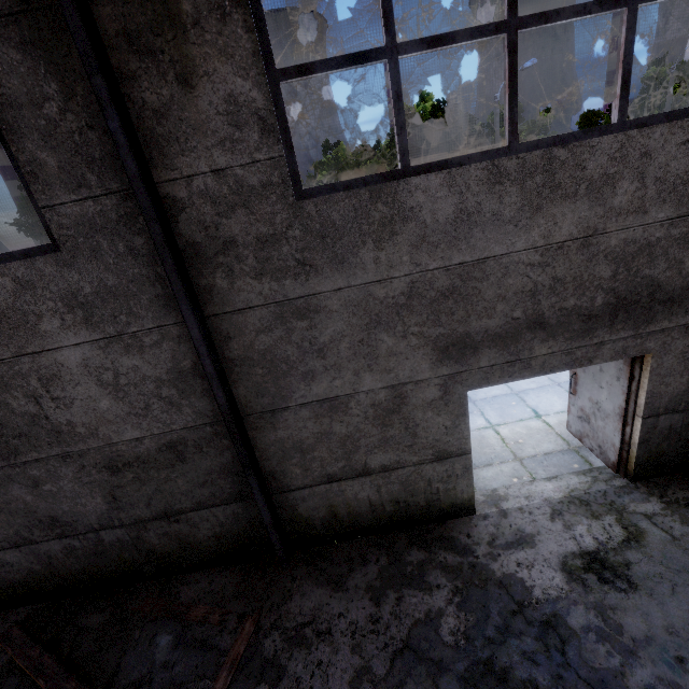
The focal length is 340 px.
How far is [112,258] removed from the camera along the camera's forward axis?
11.6 feet

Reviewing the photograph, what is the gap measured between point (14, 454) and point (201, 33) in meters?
5.14

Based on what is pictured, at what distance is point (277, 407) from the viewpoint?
431 centimetres

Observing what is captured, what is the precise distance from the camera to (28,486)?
4.49 metres

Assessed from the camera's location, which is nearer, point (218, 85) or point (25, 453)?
point (218, 85)

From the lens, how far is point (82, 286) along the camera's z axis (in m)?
3.61

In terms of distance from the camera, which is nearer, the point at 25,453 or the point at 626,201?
the point at 626,201

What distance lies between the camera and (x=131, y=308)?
12.2ft

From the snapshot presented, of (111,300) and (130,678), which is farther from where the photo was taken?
(130,678)

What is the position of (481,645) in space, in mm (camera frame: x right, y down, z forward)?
(1511, 3313, 3793)

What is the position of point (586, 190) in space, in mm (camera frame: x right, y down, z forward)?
(2524, -1613, 3598)

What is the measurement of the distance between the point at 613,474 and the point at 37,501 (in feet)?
27.5

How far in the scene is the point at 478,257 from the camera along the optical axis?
3785mm

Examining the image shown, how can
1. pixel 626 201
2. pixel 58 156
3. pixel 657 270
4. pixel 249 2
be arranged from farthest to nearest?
pixel 657 270 → pixel 626 201 → pixel 58 156 → pixel 249 2

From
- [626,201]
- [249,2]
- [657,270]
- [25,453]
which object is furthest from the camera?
[25,453]

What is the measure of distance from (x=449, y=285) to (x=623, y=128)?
226cm

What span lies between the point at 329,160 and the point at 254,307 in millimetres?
19172

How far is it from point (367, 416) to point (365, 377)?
56 centimetres

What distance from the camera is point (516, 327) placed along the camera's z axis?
413 centimetres

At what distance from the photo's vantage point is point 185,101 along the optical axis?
3.08m

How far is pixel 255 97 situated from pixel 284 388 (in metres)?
2.97

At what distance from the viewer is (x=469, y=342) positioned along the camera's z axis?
416cm

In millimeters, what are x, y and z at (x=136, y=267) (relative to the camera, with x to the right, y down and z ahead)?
(-2161, -799, 3574)
